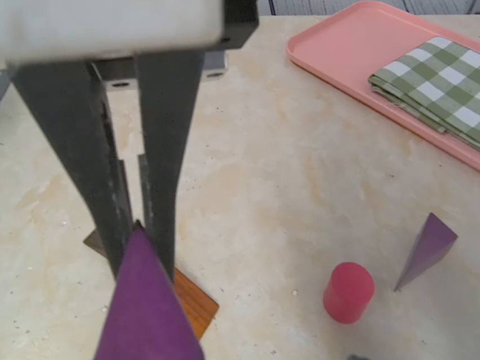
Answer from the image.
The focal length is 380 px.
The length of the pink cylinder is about 40 millimeters.
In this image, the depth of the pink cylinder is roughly 258 millimeters.
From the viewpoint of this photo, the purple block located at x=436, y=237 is 289 millimeters away.
